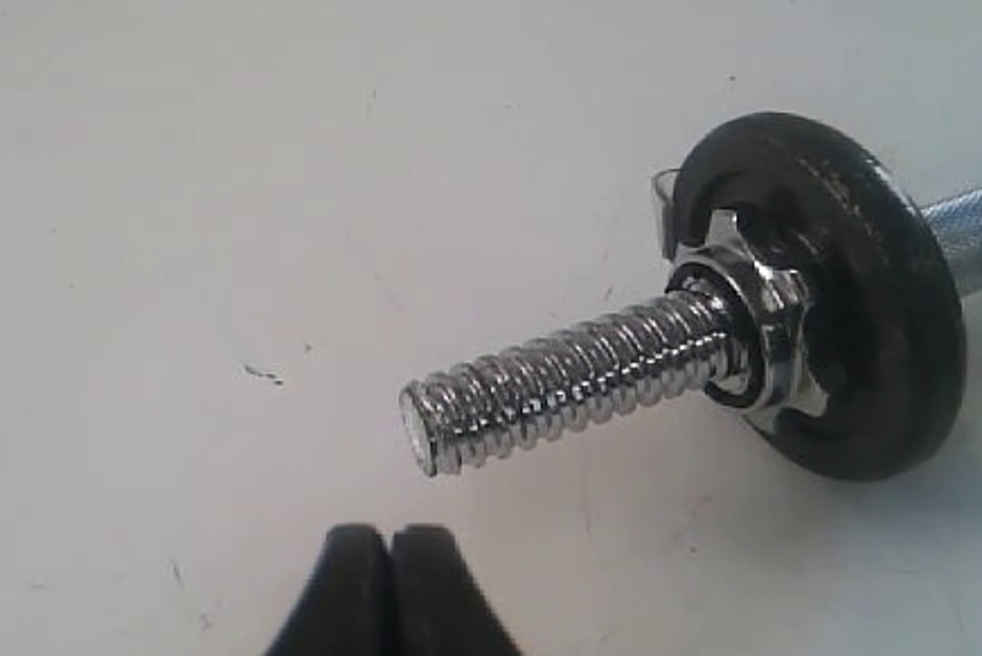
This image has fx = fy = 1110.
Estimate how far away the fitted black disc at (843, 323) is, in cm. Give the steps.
True size ≈ 8.4 cm
Endpoints: (755, 116), (905, 468)
Apparent size = √((905 − 755)² + (468 − 116)²) = 383 px
Distance from the camera = focal length × true size / apparent size = 1110 × 8.4 / 383 = 24.3 cm
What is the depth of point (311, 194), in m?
0.38
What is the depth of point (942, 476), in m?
0.28
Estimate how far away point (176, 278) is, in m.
0.35
